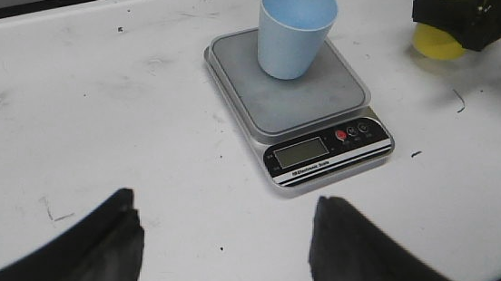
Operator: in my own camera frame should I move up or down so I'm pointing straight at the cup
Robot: Up, as the camera sees it.
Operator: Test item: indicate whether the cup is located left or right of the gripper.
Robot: Right, I think.
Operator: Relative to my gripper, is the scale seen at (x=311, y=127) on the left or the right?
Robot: My answer: right.
